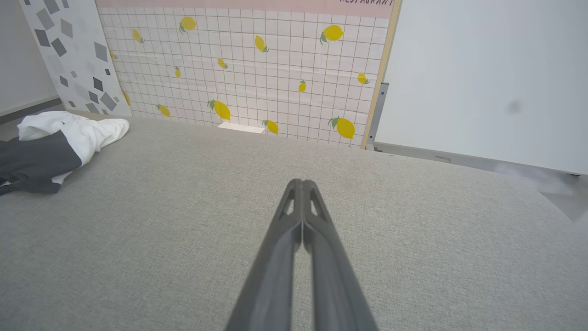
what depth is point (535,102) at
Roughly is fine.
90 cm.
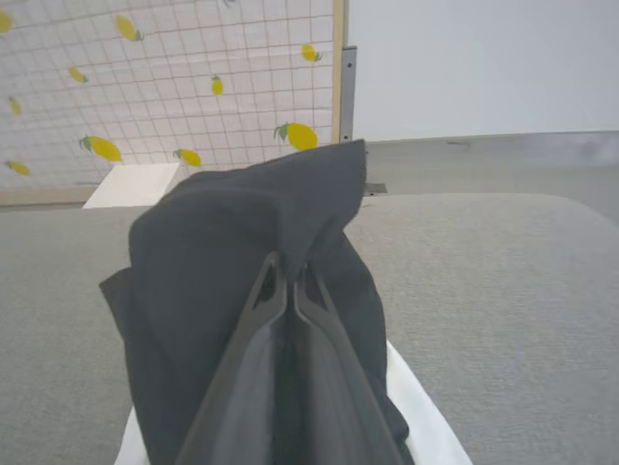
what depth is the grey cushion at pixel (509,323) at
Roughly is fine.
31 cm.
